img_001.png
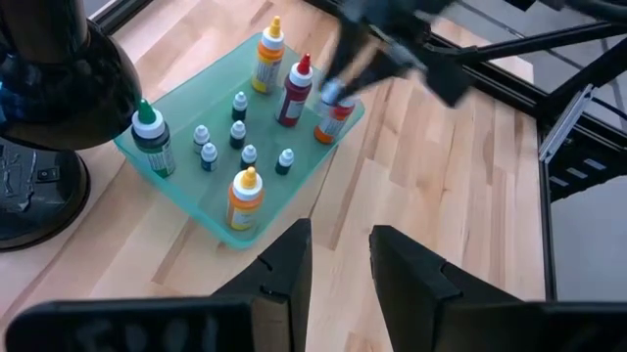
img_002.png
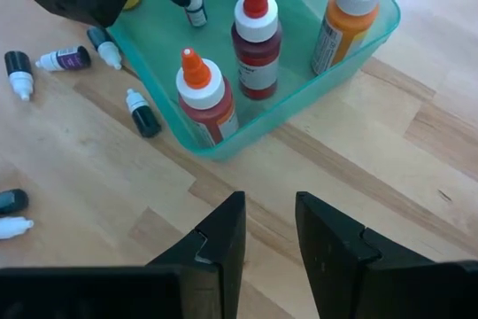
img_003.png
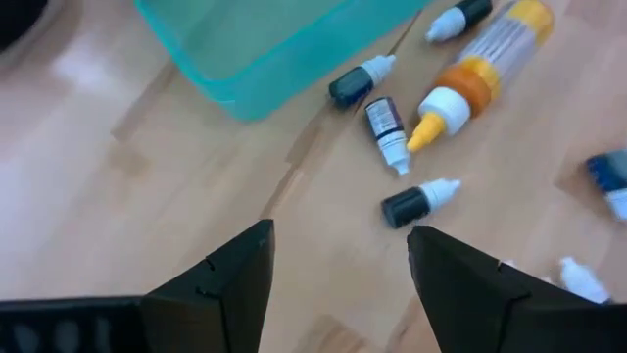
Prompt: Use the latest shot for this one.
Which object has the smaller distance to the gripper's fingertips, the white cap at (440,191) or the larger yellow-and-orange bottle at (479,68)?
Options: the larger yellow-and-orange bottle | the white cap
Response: the white cap

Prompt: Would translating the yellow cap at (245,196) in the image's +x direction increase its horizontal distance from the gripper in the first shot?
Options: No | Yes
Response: No

